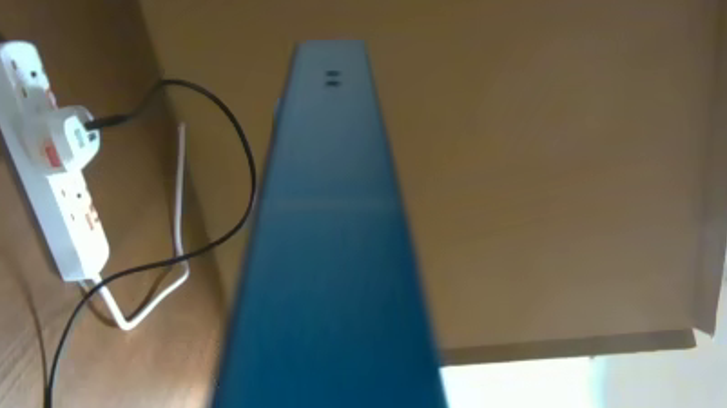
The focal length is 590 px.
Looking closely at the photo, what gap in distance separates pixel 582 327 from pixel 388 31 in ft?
1.87

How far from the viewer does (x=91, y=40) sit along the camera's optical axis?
65.3cm

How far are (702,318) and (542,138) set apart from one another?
416 millimetres

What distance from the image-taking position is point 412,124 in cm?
86.2

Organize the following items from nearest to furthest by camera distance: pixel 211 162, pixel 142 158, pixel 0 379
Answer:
pixel 0 379 < pixel 142 158 < pixel 211 162

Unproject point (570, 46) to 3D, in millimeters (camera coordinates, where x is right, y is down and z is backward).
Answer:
(274, -208, -814)

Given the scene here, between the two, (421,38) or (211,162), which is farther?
(211,162)

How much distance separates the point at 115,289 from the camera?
60.4cm

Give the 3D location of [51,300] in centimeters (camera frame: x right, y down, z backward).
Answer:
(-26.9, 8.2, -48.8)

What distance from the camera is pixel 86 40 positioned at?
0.64 m

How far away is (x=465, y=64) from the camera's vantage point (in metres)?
0.83

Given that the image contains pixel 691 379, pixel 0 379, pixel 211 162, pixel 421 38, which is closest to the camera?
pixel 0 379

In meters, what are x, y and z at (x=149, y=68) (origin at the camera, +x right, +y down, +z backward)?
(-0.294, -0.186, -0.811)

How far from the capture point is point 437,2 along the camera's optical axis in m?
0.80

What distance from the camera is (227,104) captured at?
0.87 meters

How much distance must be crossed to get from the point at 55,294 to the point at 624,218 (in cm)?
77.6

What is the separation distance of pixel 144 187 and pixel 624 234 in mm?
698

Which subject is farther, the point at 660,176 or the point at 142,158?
the point at 660,176

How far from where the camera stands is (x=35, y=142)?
45.5 centimetres

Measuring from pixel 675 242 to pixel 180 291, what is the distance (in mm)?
734

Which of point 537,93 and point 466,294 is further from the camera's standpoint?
point 466,294

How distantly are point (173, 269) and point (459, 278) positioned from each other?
448mm

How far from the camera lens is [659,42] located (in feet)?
2.64
